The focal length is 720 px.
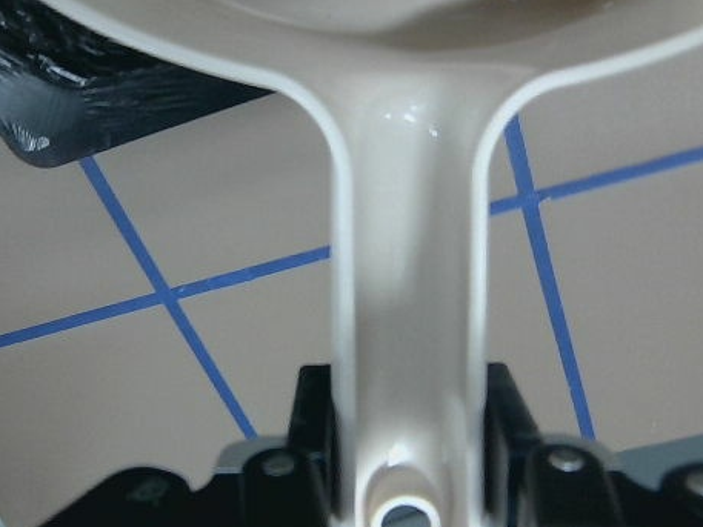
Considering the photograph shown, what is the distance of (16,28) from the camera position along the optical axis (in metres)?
0.27

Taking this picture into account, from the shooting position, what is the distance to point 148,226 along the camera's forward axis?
44.1 centimetres

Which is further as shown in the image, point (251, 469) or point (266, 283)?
point (266, 283)

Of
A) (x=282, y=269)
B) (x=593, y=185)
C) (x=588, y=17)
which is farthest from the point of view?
(x=282, y=269)

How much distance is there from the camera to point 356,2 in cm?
18.5

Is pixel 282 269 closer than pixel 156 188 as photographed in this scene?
No

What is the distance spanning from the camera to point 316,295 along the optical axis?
1.542 ft

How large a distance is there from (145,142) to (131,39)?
0.28 meters

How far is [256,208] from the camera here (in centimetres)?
43.3

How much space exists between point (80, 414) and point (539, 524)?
496mm

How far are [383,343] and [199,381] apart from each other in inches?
15.43

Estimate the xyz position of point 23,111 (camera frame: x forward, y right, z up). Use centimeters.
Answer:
(28.7, -13.2, 6.1)

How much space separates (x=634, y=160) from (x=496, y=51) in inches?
10.90

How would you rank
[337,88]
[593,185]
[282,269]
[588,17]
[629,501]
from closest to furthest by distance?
[629,501] < [337,88] < [588,17] < [593,185] < [282,269]

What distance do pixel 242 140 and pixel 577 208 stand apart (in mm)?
203

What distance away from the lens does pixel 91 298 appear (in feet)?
1.55

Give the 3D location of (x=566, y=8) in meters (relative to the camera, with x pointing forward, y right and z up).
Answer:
(0.181, 0.055, 0.065)

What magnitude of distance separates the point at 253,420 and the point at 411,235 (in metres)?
0.42

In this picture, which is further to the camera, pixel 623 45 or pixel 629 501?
pixel 623 45

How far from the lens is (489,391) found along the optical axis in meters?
0.15

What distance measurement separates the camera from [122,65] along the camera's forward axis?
27.9cm

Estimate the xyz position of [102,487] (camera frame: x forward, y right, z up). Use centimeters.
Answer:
(10.5, -3.6, -3.2)

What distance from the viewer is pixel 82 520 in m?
0.10
